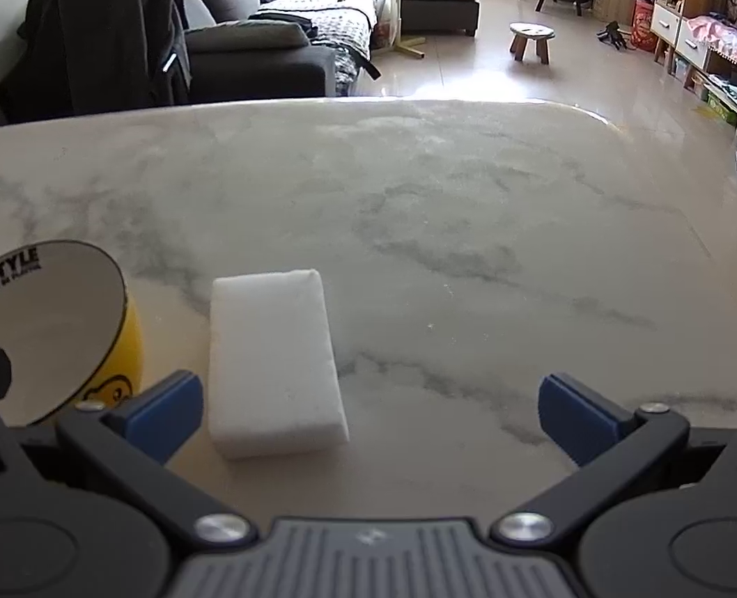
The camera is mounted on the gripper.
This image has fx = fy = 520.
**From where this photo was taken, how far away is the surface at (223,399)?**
It's about 21.9 centimeters away.

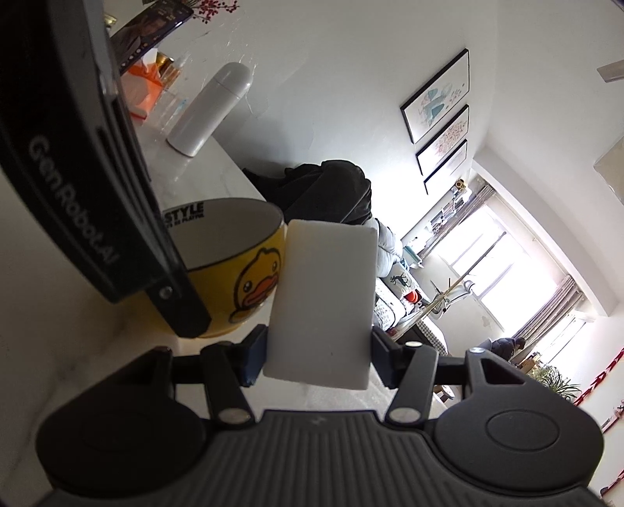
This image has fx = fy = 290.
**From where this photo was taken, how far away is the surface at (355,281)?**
It's about 14.7 centimeters away.

